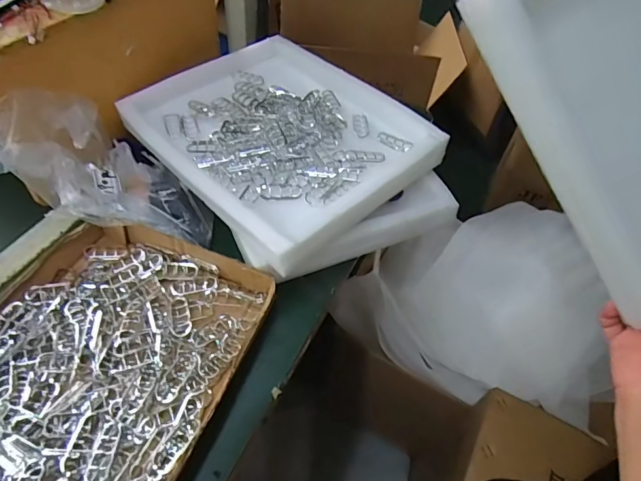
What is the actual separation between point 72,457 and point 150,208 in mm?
277

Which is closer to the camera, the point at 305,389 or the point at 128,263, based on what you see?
the point at 128,263

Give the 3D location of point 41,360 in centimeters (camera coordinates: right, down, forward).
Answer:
(-27.9, 12.0, 44.5)

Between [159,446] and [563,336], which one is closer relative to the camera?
[159,446]

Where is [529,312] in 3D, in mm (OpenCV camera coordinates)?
(413, 142, 879)

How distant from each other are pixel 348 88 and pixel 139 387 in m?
0.486

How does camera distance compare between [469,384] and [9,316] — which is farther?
[469,384]

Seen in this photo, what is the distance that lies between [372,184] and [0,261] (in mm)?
456

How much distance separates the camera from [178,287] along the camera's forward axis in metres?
0.517

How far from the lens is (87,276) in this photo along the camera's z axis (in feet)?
1.681

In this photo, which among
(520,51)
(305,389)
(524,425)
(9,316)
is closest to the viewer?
(520,51)

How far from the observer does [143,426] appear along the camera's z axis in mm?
414

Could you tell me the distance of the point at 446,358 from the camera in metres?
0.989

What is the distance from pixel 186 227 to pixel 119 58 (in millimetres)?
237

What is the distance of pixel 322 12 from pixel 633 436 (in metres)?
1.336

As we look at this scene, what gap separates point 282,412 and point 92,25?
2.755 ft

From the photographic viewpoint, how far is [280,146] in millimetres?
567

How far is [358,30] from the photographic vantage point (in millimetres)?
1385

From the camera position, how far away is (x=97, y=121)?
57.2 centimetres

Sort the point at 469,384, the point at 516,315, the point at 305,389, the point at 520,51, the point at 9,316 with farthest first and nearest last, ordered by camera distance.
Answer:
the point at 305,389 > the point at 516,315 > the point at 469,384 > the point at 9,316 > the point at 520,51

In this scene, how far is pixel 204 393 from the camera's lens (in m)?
0.441

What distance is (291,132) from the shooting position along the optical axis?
1.902 feet

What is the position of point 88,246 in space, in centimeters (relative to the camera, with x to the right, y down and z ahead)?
(-28.5, 0.7, 54.7)
